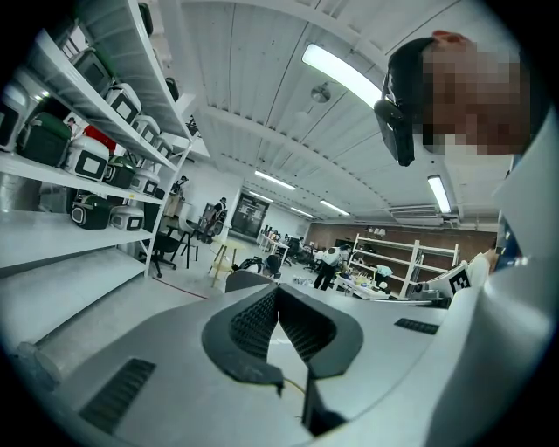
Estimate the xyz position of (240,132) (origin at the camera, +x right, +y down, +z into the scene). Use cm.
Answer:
(-87.6, -206.3, 260.0)

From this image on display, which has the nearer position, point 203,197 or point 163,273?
point 163,273

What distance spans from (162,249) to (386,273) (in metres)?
3.870

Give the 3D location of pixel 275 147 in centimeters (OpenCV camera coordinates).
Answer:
(-8.1, -175.2, 281.0)

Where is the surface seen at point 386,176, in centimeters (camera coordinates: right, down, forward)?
(224.4, -95.7, 222.3)

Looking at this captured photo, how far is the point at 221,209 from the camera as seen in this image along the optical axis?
425.7 centimetres

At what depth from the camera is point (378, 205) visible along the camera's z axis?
3.212 meters

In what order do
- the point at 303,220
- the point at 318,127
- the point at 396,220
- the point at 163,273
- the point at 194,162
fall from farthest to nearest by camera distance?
the point at 303,220, the point at 194,162, the point at 396,220, the point at 318,127, the point at 163,273

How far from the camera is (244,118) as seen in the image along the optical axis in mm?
2092

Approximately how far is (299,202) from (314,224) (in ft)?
4.770

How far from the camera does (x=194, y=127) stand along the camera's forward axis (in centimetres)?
359.7

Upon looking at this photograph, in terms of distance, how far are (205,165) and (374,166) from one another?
503.4cm

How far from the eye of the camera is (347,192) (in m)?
3.611

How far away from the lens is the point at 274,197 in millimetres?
5137

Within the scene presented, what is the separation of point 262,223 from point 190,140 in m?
4.144

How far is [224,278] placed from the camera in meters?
2.308

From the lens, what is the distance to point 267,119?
202.5 centimetres

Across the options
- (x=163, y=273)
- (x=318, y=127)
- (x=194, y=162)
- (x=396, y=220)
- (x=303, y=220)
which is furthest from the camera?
(x=303, y=220)

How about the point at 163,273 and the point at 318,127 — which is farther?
the point at 318,127

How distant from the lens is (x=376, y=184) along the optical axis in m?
2.660

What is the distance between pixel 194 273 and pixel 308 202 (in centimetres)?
446.0

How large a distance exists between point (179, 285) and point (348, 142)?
3.473m
